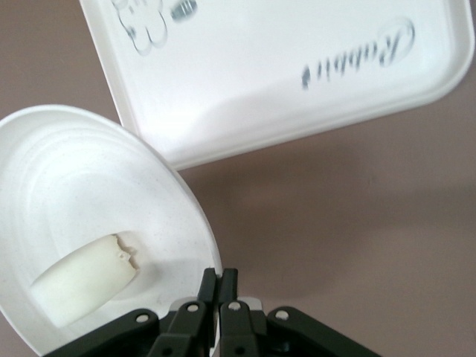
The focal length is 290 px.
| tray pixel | [275, 82] |
